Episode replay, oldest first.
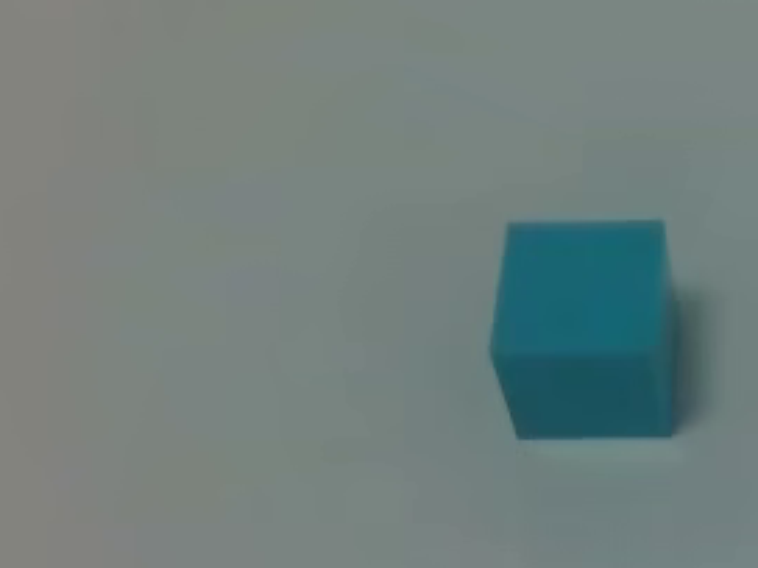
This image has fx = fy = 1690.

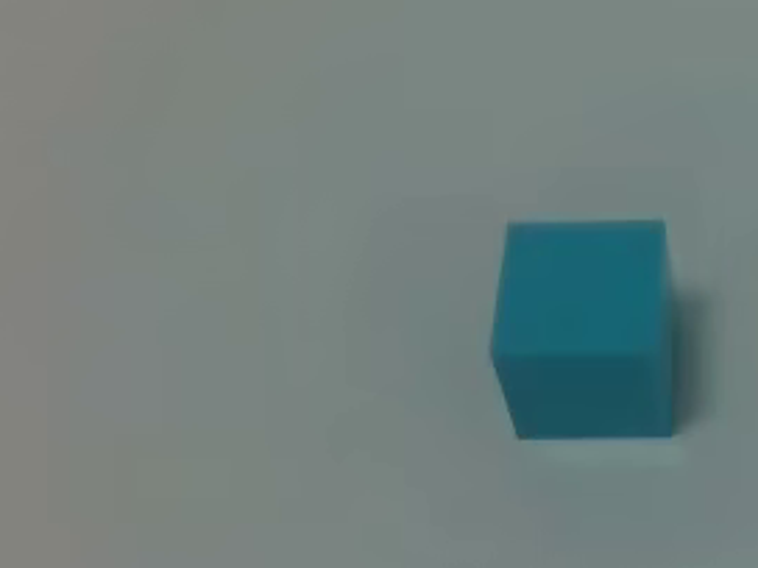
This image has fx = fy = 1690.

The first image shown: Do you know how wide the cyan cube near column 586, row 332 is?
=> 4.4 centimeters.
